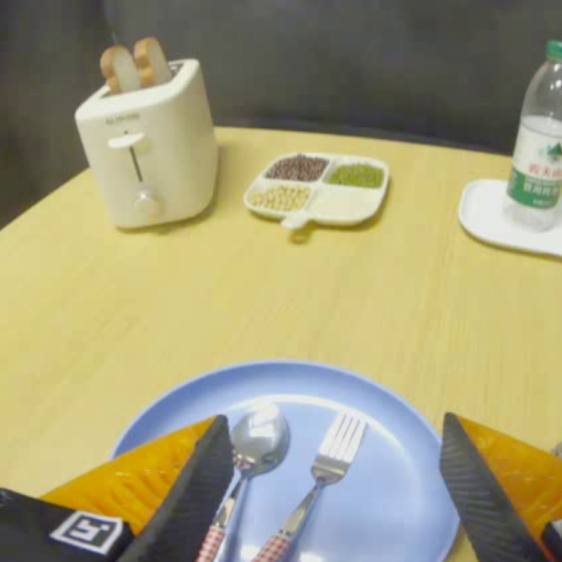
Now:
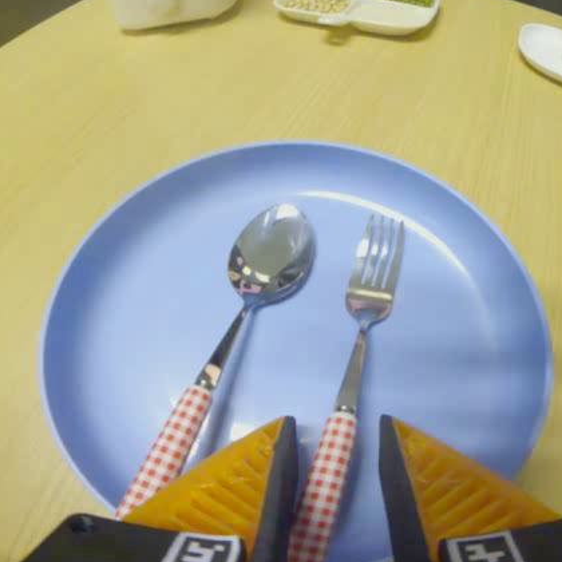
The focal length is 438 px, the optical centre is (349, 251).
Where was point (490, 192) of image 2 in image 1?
[429, 372]
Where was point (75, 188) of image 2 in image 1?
[101, 385]
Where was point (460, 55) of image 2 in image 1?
[406, 235]
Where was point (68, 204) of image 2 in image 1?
[97, 398]
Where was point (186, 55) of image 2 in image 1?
[174, 257]
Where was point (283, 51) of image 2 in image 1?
[255, 255]
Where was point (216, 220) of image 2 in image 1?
hidden
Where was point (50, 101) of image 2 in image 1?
[64, 297]
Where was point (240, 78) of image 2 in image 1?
[221, 283]
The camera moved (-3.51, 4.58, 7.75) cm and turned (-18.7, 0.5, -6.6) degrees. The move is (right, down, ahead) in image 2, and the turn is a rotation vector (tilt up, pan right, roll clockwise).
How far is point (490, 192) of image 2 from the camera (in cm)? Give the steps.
Same point in image 1: (429, 372)
Lens distortion: too large to triangulate
Depth by eye ≈ 25.7 cm
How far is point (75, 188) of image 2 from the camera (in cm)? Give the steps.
Same point in image 1: (101, 385)
Lens distortion: too large to triangulate
Depth by eye ≈ 24.4 cm
